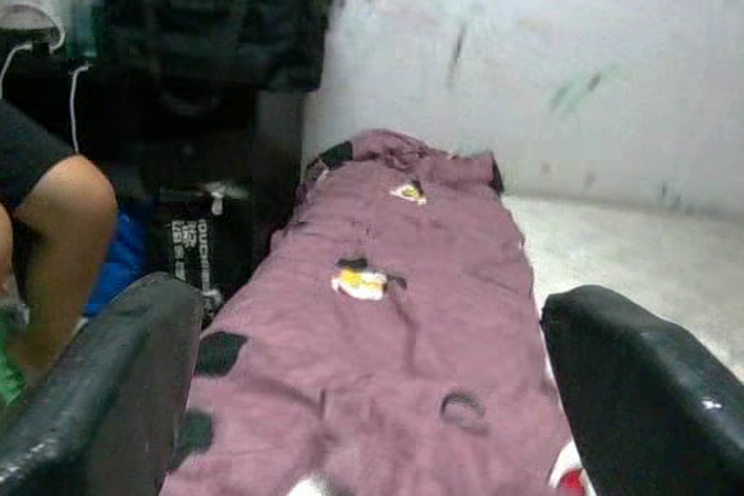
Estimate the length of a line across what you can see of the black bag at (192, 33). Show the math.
True size: about 44.7 cm
Edge pixels: (106, 33), (324, 33)
Size in pixels = 324 - 106 = 218 px
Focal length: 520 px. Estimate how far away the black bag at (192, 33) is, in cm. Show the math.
Depth = focal length * true size / size in pixels = 520 * 44.7 / 218 = 106.6 cm
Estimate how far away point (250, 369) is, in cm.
52.8
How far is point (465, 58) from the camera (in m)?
1.316
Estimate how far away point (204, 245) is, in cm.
125.7
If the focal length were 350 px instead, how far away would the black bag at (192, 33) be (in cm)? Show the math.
Depth = focal length * true size / size in pixels = 350 * 44.7 / 218 = 71.8 cm
